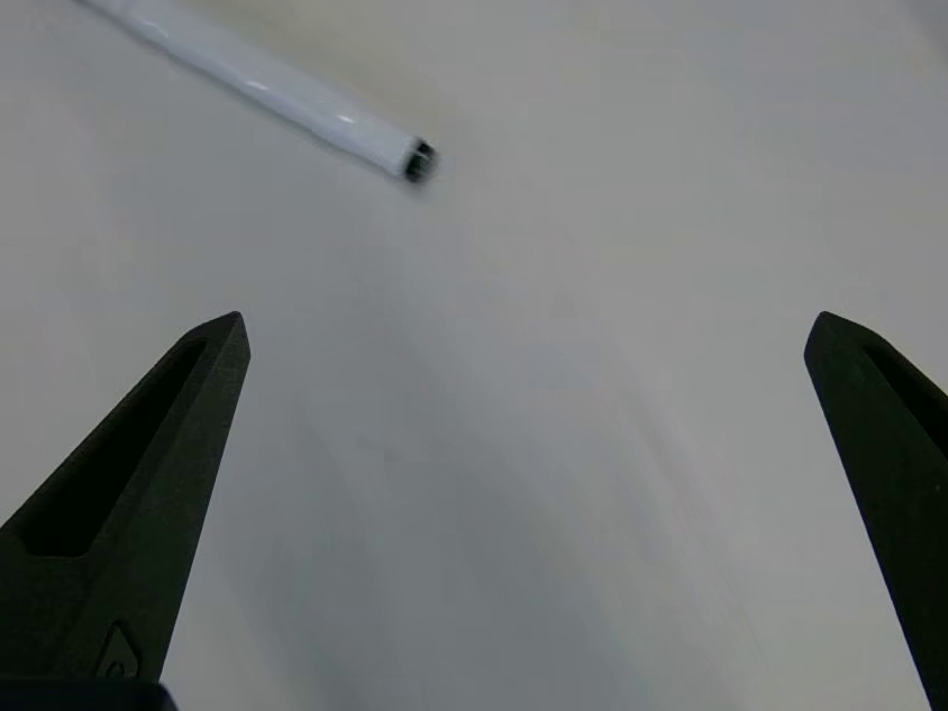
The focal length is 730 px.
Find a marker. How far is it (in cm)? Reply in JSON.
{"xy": [243, 70], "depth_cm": 26.5}
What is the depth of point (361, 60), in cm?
26.8
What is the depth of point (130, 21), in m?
0.272
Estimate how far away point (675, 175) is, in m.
0.260
